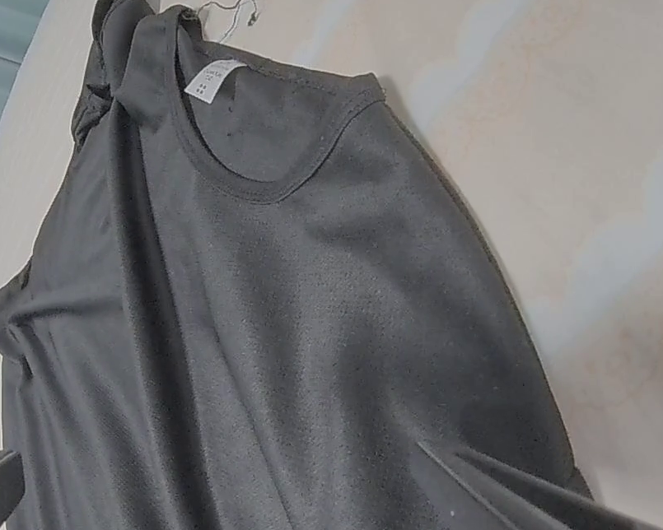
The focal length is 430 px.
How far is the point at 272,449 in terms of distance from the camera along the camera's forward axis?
14.9 cm

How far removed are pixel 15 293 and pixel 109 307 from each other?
0.279 metres

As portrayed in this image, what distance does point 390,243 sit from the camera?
14.1 centimetres

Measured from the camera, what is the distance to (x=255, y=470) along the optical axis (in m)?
0.162

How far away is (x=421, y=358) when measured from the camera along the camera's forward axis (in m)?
0.126

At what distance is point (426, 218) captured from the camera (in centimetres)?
13.4

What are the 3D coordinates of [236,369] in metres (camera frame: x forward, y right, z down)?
(0.172, -0.038, 0.044)

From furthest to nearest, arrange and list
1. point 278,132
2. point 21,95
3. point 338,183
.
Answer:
point 21,95, point 278,132, point 338,183

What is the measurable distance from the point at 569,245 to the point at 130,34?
33.3cm

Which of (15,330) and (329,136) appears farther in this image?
(15,330)

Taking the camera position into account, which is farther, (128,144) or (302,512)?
(128,144)

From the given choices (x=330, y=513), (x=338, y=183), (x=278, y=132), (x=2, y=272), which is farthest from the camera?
(x=2, y=272)

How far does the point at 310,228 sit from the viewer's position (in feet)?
0.536

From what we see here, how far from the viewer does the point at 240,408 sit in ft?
0.568

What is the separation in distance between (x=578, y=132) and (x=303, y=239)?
0.099 metres

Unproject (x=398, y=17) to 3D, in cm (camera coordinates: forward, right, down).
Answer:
(15.5, 3.0, -9.4)

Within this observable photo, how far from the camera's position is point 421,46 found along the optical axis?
147 mm

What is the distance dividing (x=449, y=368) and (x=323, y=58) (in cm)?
13.6

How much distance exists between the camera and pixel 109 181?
0.255 m

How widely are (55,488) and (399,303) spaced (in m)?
0.343

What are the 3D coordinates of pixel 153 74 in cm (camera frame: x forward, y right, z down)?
(25.4, -11.5, -13.0)

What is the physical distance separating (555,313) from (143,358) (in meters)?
0.182

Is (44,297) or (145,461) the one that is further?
(44,297)
